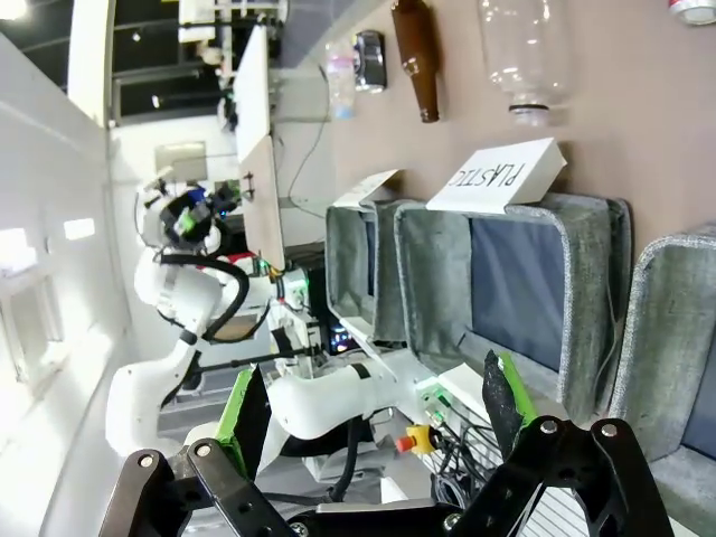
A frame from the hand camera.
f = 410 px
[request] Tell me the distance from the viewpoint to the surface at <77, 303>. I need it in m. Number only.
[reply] 3.236
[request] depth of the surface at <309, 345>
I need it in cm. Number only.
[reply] 188.4
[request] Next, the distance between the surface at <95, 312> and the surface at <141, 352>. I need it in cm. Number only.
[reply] 162.3
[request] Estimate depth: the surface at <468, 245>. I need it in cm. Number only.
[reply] 53.3
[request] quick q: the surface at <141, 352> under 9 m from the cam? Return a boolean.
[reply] true
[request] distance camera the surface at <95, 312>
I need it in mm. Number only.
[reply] 3709
